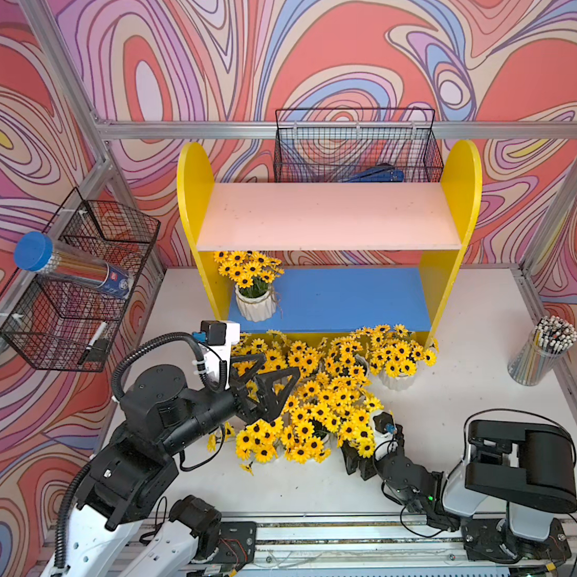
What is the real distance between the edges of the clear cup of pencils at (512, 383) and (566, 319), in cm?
20.9
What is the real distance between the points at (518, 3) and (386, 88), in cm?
28.5
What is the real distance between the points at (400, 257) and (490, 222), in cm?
28.4
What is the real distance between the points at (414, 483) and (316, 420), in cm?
21.5
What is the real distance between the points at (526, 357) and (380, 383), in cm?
35.2
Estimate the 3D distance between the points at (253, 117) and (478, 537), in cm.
102.6
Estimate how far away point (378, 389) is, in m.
0.972
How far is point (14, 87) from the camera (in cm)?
68.8
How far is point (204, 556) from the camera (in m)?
0.667
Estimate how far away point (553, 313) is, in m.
1.142
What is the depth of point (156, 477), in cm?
44.3
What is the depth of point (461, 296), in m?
1.163
